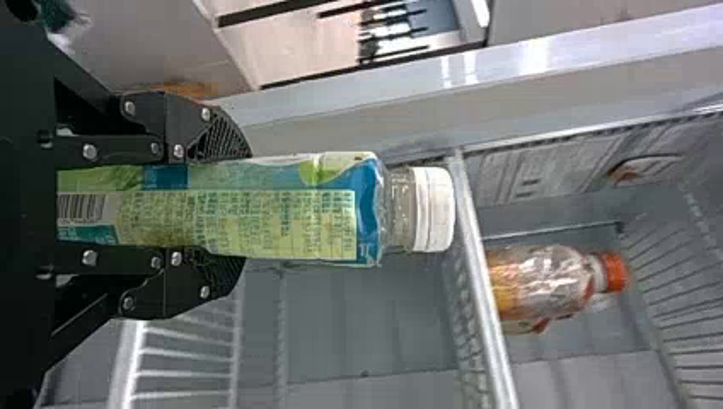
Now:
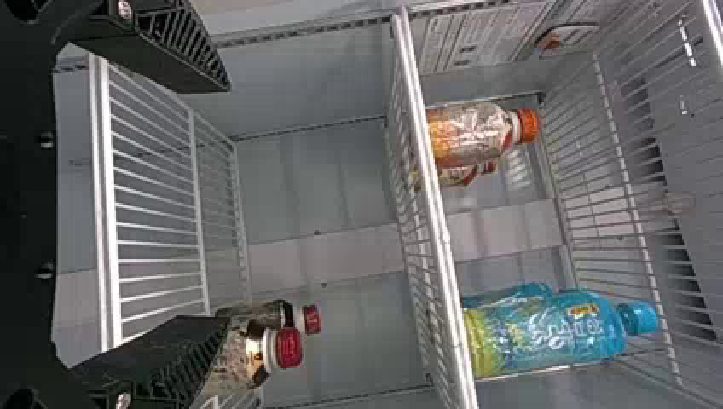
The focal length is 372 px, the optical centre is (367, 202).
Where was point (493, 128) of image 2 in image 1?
[570, 276]
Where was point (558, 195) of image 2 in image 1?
[662, 346]
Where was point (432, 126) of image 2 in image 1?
[494, 274]
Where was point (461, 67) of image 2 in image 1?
[524, 198]
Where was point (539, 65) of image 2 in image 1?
[615, 195]
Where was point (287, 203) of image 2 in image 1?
[334, 337]
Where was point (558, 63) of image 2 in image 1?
[637, 194]
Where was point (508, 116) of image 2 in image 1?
[588, 262]
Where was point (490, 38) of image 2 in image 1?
[554, 171]
